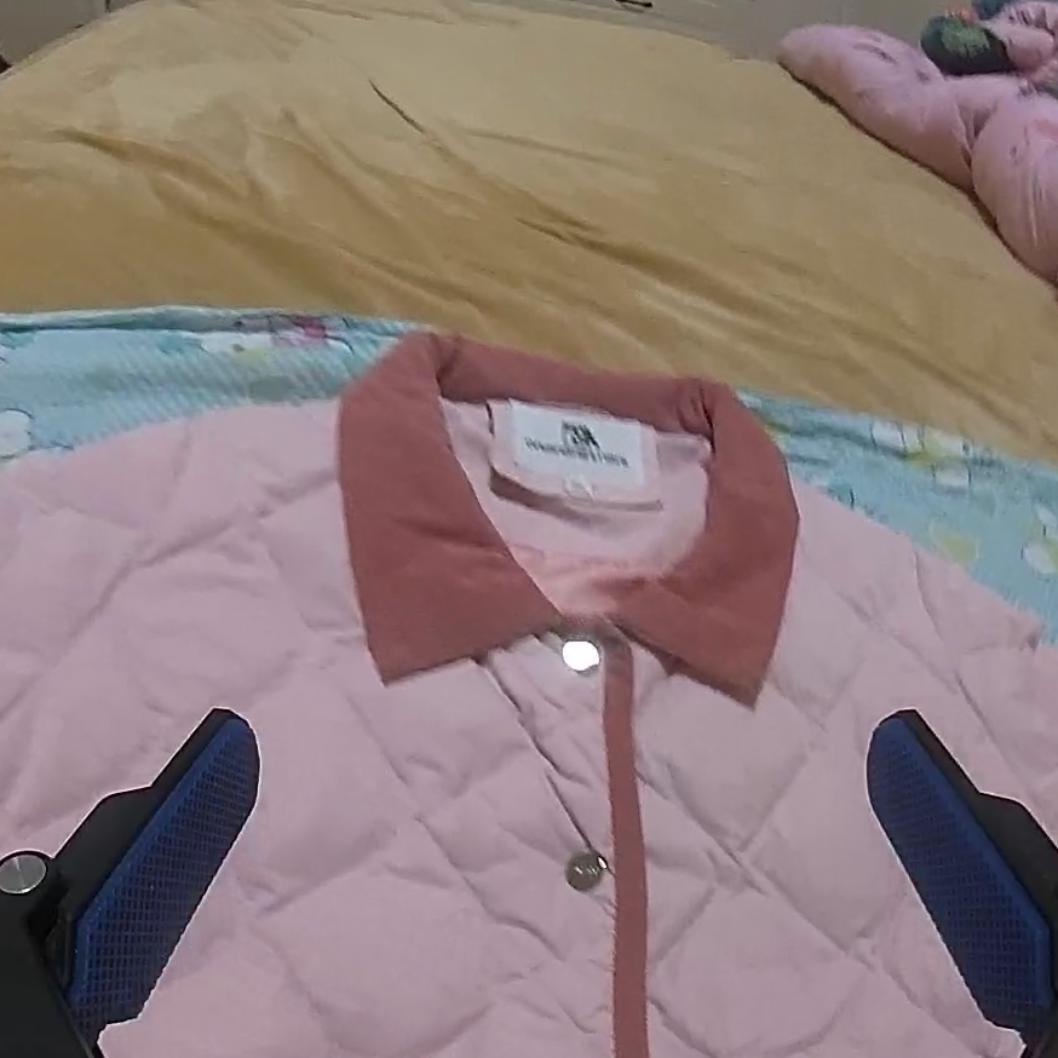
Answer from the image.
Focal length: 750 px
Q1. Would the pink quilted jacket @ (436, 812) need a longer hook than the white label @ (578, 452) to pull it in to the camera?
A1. No.

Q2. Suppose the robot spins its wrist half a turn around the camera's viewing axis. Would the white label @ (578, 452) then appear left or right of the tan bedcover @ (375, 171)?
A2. Left.

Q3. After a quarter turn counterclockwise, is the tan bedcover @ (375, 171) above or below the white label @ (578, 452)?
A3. Below.

